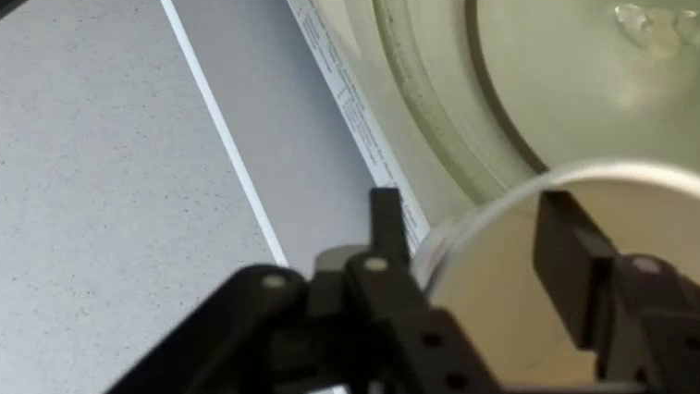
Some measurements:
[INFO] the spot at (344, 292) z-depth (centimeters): 12.6
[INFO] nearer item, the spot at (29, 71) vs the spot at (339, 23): spot at (339, 23)
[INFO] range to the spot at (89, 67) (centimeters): 81.7
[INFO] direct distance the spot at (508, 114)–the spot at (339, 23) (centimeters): 7.8
